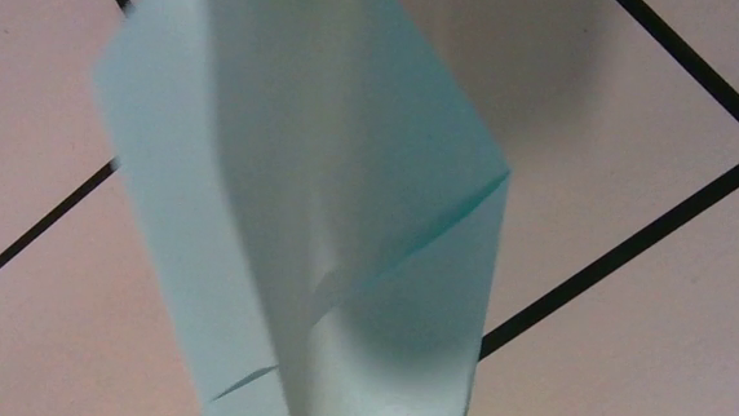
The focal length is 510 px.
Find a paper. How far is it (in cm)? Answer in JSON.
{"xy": [286, 114], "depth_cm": 12.4}
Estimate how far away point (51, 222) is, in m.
0.151
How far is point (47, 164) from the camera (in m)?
0.154
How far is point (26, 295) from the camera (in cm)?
15.0
